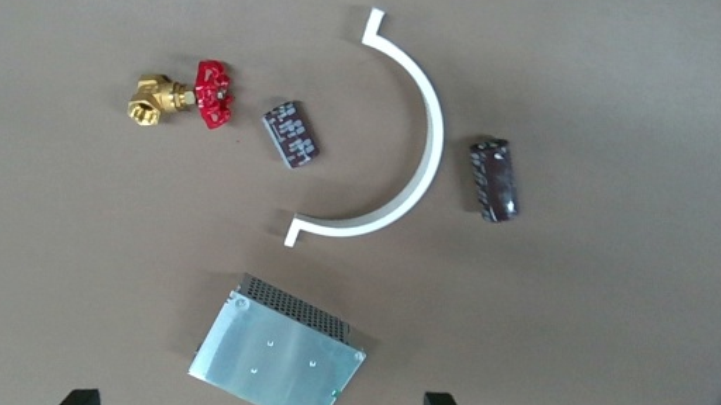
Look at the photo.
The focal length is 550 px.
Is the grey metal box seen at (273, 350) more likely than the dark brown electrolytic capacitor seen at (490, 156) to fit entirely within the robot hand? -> no
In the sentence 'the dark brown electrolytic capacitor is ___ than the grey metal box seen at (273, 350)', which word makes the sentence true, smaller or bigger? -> smaller
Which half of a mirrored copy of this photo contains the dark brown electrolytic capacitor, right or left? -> left
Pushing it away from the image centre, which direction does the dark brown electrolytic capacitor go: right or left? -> right
